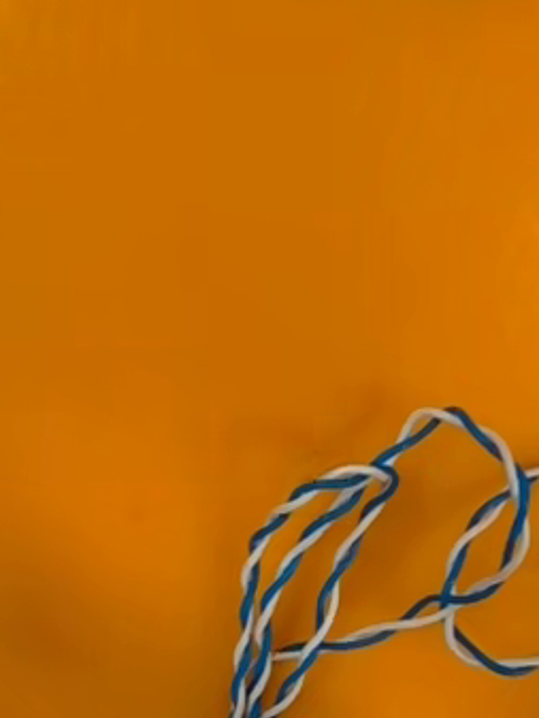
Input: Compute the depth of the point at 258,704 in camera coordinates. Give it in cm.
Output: 11.7 cm
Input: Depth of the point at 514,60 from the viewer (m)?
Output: 0.109 m
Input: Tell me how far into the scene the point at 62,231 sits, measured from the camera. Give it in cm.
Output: 11.1 cm
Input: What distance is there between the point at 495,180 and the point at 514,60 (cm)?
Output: 1.4 cm
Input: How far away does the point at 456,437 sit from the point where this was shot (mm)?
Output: 115 mm
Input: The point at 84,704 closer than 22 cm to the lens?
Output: yes
